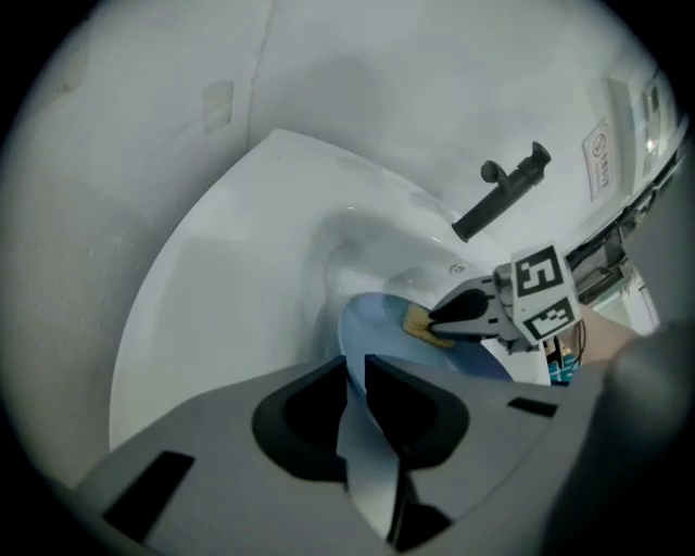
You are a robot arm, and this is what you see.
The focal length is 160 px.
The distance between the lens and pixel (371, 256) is 9.2 inches.
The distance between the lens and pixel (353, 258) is 9.1 inches.
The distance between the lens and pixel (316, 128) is 7.8 inches.
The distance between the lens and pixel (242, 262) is 3.8 inches.
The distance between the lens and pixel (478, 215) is 8.8 inches.
